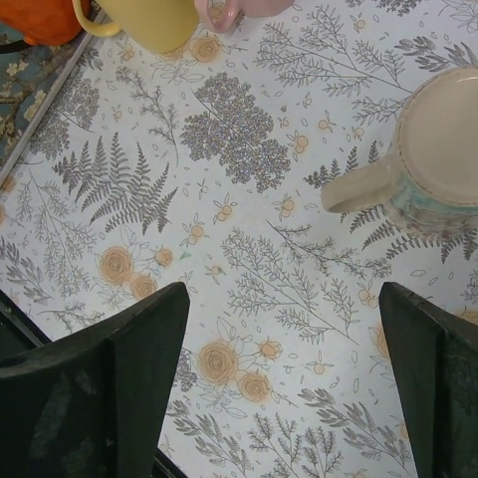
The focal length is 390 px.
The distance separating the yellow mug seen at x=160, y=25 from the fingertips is 12.9 in.
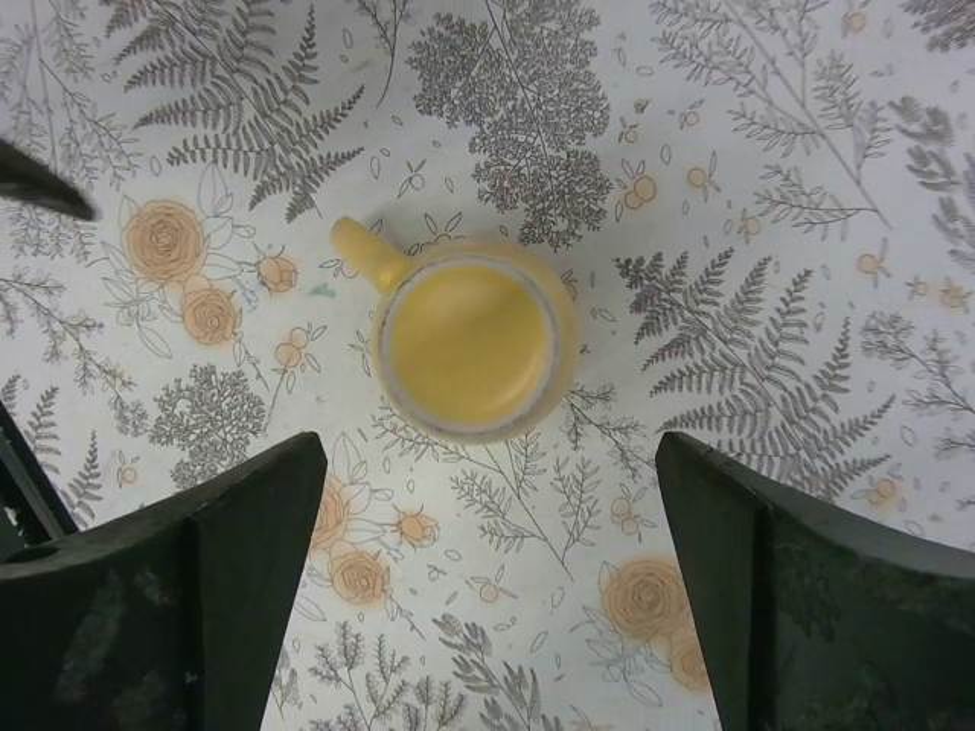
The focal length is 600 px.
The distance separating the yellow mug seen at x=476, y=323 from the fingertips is 1.9 in.
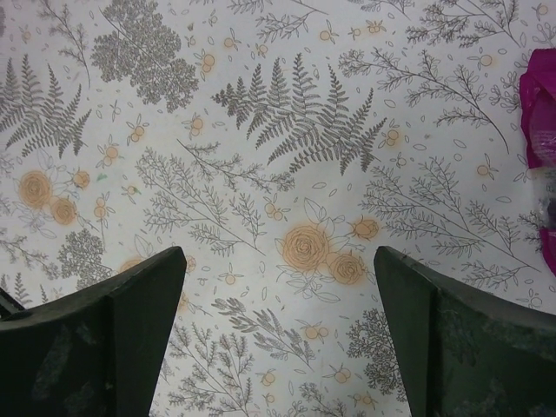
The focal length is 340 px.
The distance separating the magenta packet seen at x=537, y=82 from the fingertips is 9.2 in.
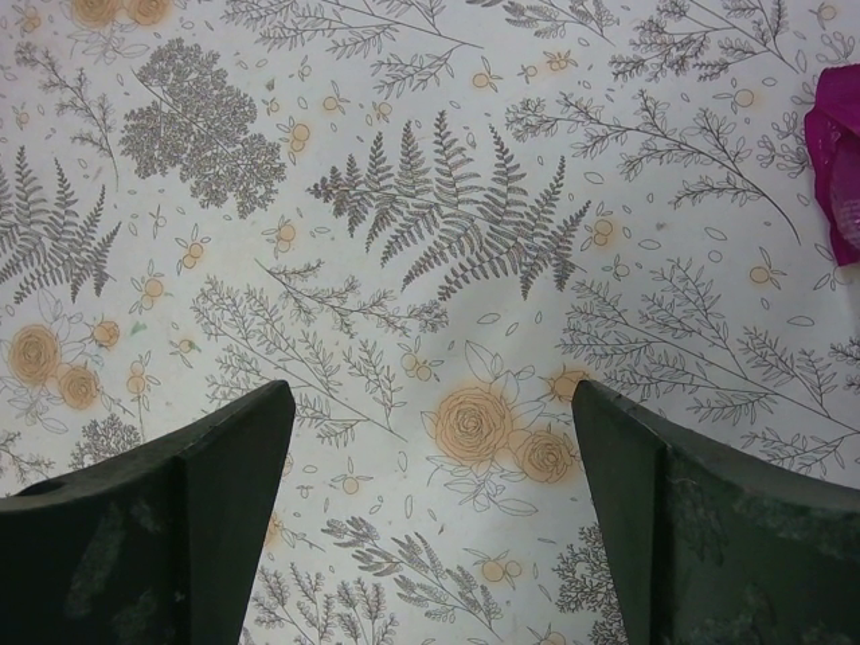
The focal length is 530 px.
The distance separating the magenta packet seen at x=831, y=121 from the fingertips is 8.6 in.
